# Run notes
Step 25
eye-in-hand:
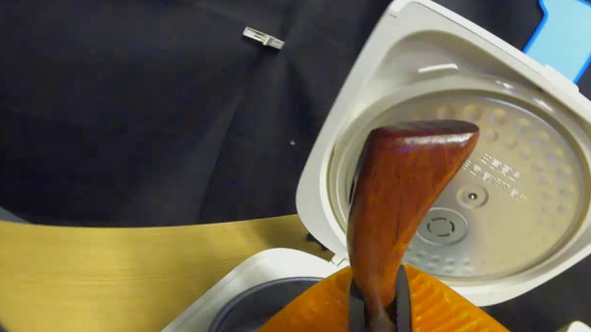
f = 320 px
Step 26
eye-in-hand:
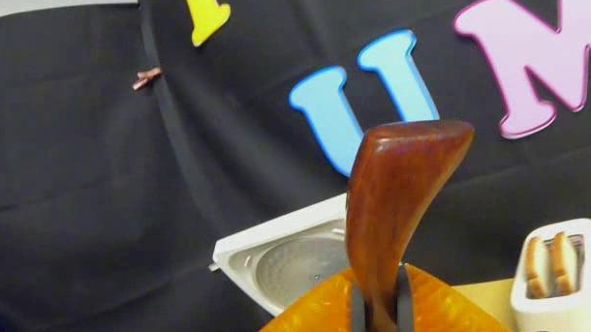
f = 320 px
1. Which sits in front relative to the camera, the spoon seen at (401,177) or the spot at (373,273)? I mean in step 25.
The spoon seen at (401,177)
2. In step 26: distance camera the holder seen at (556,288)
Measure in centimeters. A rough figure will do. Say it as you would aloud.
Twenty-seven centimetres
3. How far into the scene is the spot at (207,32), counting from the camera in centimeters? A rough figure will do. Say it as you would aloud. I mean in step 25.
Sixty-one centimetres
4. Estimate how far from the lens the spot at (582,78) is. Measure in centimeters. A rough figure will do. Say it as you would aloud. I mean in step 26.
Thirty-six centimetres
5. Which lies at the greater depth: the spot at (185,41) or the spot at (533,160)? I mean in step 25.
The spot at (185,41)
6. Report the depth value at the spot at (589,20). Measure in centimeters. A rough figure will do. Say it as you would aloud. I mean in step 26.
Thirty centimetres
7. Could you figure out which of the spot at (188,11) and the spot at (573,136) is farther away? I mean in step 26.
The spot at (188,11)
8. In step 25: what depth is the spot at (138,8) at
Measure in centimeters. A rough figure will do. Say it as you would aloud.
Sixty-one centimetres
